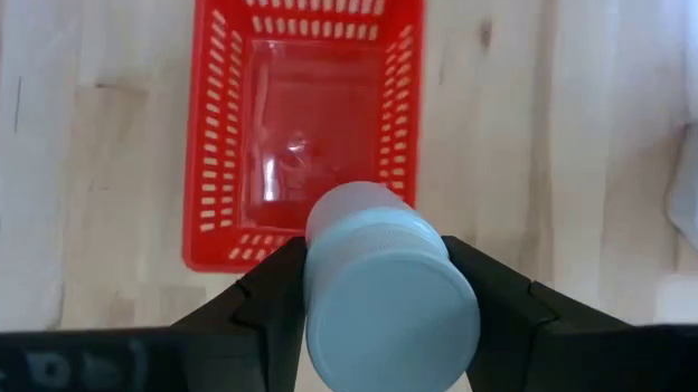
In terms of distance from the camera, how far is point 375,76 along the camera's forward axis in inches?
9.24

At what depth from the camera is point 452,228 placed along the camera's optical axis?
0.243 metres

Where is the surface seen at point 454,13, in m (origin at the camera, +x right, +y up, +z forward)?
(0.070, 0.121, 0.242)

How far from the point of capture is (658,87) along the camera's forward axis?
0.829 ft

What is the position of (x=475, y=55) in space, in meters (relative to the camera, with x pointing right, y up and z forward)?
(0.085, 0.094, 0.243)

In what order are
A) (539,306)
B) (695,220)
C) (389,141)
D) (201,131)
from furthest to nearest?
(695,220)
(389,141)
(201,131)
(539,306)

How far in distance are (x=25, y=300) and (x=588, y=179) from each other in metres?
0.376

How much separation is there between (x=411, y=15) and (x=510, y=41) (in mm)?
99

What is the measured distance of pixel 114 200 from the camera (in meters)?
0.227

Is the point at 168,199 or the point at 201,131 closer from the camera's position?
the point at 201,131

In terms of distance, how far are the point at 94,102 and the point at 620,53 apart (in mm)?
350

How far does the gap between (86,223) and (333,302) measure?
0.747 feet

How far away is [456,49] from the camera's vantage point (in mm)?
242

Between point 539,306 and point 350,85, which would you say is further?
point 350,85

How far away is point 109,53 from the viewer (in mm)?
226

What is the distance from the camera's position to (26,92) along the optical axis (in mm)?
223

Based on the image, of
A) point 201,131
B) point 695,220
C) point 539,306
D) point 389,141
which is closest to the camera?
point 539,306

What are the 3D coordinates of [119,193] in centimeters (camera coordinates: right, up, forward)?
(-14.5, 0.1, 22.7)

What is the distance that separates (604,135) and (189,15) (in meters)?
0.288

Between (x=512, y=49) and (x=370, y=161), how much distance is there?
4.85 inches

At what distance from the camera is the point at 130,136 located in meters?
0.228

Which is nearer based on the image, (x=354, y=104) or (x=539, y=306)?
(x=539, y=306)

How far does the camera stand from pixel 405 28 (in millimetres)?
195
